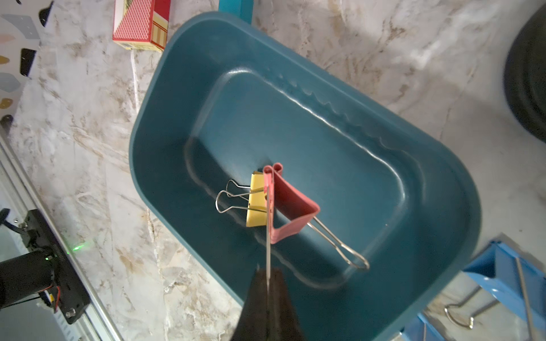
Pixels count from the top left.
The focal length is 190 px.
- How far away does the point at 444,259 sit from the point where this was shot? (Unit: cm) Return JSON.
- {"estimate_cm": 11.1}
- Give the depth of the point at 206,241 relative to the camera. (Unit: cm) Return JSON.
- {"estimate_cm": 18.1}
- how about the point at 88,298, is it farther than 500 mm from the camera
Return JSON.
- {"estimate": false}
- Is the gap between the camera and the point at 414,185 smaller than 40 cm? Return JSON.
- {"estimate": true}
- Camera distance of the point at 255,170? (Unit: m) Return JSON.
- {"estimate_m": 0.206}
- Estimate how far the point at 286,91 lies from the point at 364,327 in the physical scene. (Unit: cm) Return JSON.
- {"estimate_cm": 18.7}
